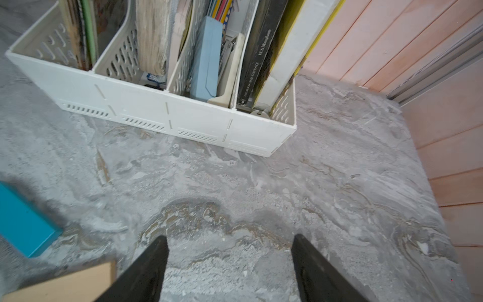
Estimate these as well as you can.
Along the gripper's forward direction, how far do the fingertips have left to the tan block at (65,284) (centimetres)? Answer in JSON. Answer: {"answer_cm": 3.2}
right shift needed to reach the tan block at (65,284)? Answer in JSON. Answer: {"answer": false}
